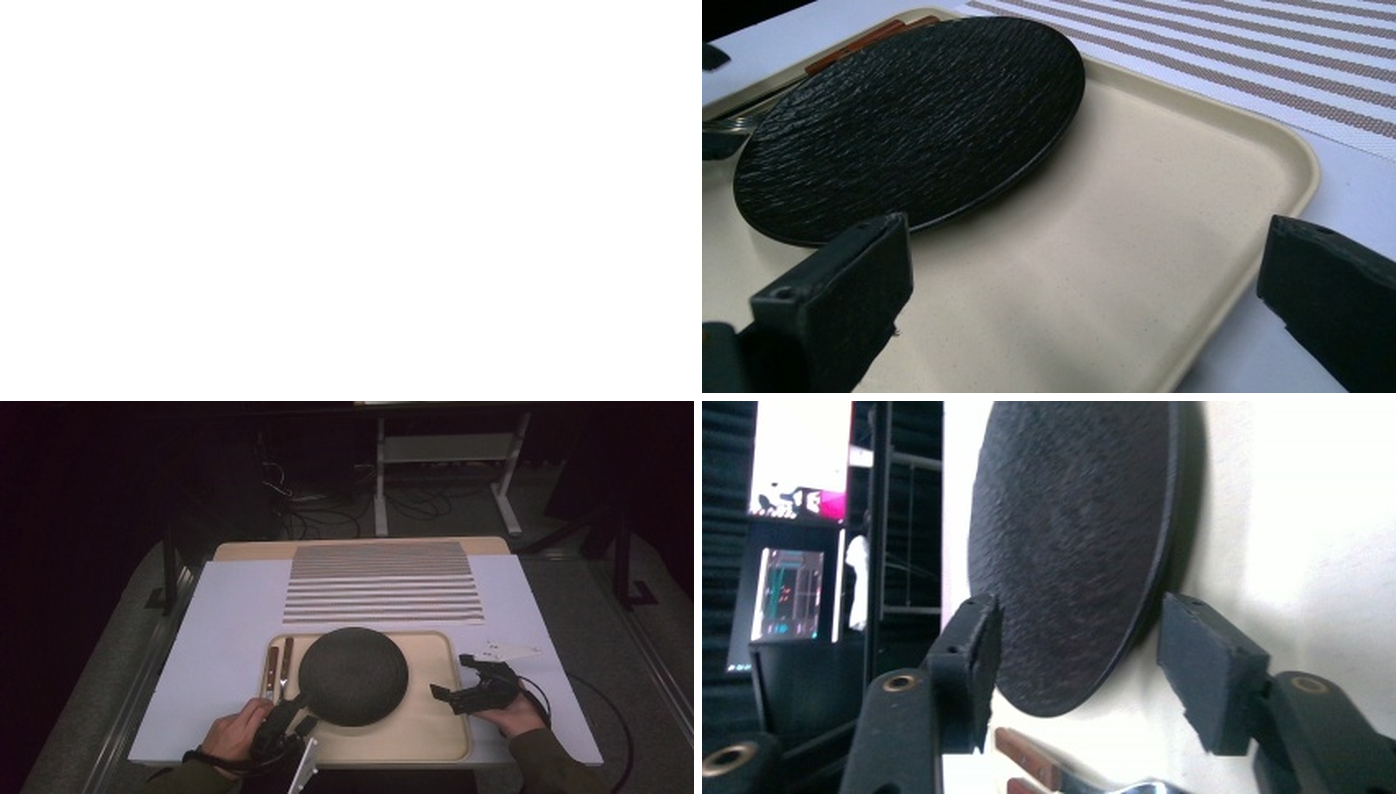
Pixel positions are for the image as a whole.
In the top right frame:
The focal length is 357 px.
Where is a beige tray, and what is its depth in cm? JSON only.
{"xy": [1161, 203], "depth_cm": 16.2}
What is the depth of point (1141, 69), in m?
0.236
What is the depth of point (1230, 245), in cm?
14.3
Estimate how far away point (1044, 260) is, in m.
0.154
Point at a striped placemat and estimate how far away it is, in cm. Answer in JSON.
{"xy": [1233, 50], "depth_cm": 23.4}
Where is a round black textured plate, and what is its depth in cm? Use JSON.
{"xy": [905, 123], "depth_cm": 21.9}
